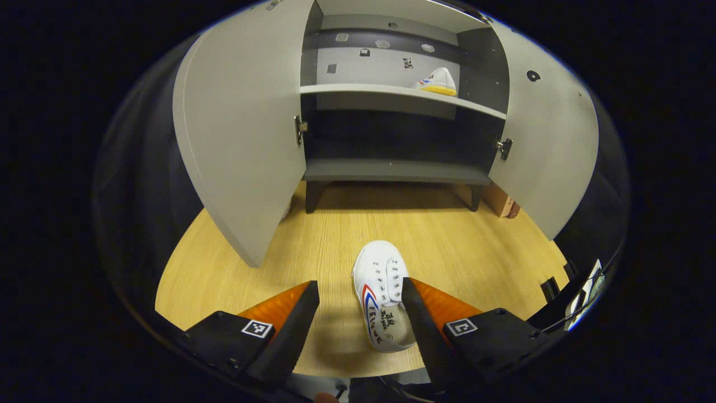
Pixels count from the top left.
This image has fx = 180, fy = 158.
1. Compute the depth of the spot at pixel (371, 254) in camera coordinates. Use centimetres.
around 28 centimetres
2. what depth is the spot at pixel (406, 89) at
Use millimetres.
around 255 millimetres
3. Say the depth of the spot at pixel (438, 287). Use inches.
around 11 inches
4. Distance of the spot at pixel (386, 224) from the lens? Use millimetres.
around 411 millimetres
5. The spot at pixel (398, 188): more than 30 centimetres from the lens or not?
yes
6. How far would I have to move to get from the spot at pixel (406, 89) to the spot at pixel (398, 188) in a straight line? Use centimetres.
around 35 centimetres
